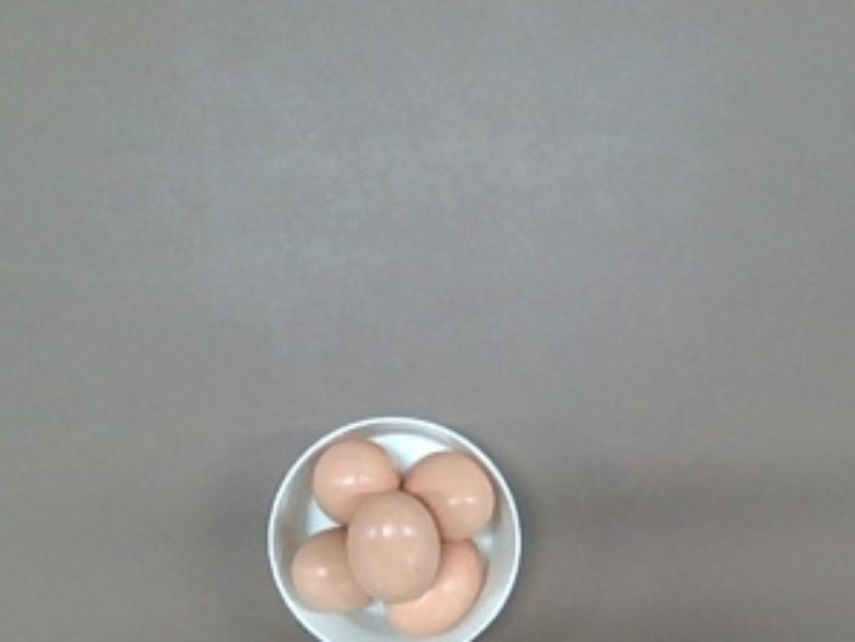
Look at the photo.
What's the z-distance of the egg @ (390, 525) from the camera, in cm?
51.4 cm
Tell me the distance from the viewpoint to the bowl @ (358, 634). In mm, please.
539 mm
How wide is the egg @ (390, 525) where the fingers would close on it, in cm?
4.1 cm
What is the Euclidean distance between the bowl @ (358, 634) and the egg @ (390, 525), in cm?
6.2 cm
